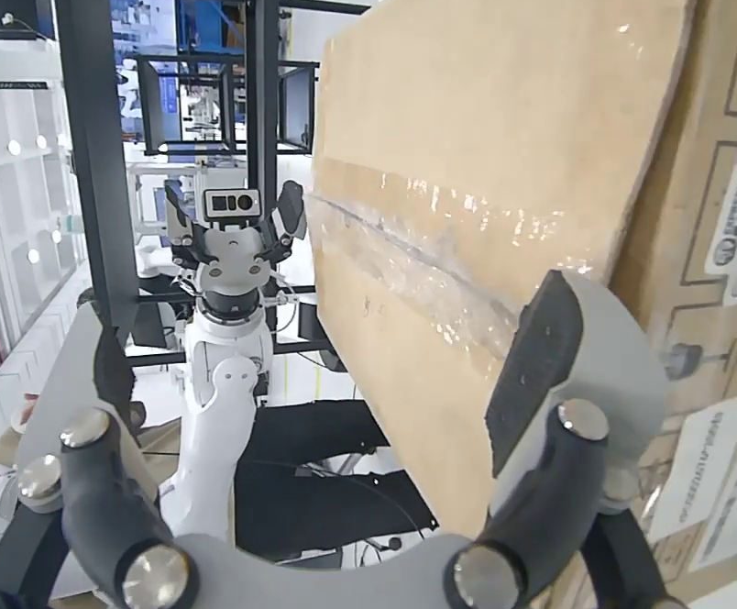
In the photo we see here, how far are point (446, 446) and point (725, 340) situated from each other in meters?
0.109

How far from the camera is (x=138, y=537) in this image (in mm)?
64

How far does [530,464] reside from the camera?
0.076 m

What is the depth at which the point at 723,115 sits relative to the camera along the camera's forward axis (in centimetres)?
9.5

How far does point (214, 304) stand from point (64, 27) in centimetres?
55.8

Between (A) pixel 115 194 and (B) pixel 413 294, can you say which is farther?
(A) pixel 115 194

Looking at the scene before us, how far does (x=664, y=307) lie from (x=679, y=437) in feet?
0.157

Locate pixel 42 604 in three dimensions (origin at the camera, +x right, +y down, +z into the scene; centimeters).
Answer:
(-4.9, 4.5, 6.7)

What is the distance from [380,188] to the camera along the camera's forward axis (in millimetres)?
233

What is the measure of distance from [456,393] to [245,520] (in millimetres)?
842

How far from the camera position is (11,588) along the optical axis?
0.064 m

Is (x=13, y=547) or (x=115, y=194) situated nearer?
(x=13, y=547)

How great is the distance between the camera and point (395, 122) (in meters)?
0.210

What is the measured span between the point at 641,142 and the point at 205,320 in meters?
0.454

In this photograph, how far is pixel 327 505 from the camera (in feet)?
3.084

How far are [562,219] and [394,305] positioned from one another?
0.425 ft

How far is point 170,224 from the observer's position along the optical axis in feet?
1.254

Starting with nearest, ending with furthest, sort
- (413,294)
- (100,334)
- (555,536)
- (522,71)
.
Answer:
(555,536) < (100,334) < (522,71) < (413,294)

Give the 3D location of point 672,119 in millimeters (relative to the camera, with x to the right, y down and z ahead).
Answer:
(69, -41, 97)

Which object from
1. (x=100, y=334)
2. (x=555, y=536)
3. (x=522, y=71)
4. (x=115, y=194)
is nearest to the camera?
(x=555, y=536)

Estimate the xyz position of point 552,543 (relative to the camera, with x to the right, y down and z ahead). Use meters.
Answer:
(0.025, 0.033, 0.066)

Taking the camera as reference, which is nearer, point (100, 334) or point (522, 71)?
point (100, 334)

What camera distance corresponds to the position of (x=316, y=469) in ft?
3.325
